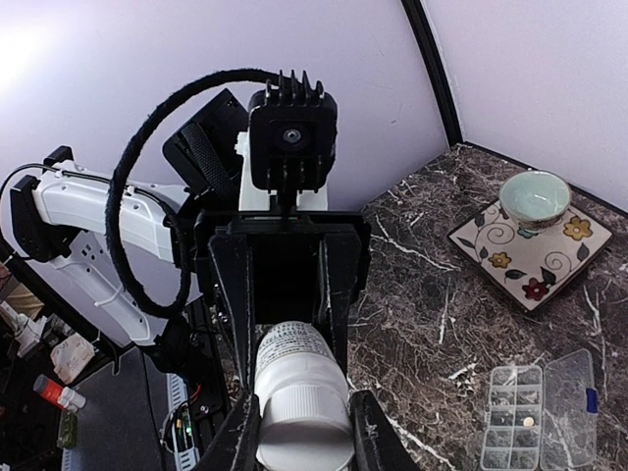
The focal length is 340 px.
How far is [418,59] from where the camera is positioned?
0.671 meters

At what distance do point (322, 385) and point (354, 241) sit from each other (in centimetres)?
9.6

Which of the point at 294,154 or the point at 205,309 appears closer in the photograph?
the point at 294,154

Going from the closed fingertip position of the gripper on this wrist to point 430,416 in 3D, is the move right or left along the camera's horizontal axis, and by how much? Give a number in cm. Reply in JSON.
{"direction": "right", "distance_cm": 15.2}

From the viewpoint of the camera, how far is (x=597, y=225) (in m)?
0.387

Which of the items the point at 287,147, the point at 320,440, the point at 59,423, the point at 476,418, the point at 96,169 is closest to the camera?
the point at 320,440

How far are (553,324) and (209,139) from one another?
453mm

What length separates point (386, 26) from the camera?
61.2cm

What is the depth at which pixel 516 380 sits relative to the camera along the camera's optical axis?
32.6cm

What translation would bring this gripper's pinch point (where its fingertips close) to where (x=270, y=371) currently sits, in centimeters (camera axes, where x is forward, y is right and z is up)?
(0.7, -1.1, 0.9)

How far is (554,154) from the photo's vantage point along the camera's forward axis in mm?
506

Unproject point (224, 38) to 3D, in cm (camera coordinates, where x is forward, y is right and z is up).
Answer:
(52.8, -14.7, 35.9)

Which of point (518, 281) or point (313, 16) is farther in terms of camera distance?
point (313, 16)

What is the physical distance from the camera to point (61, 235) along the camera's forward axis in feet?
1.102

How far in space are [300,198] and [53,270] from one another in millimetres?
673

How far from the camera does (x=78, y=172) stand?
0.976 feet

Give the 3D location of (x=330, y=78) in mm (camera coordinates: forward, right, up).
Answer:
(629, 51, 320)

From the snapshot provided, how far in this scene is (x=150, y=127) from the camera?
0.130 meters

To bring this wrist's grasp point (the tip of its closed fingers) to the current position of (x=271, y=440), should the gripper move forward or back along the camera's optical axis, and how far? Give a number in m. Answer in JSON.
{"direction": "back", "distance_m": 0.017}

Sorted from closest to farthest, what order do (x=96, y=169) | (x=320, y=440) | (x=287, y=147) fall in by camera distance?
(x=320, y=440)
(x=287, y=147)
(x=96, y=169)

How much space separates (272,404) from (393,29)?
759 mm

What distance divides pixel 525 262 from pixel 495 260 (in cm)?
4.9

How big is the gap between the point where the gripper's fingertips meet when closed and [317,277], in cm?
8.6

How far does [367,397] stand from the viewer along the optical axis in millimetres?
86

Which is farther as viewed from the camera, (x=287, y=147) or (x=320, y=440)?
(x=287, y=147)

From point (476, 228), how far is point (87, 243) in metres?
0.588

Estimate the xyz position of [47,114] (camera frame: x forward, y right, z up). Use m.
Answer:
(0.463, -0.472, 0.224)
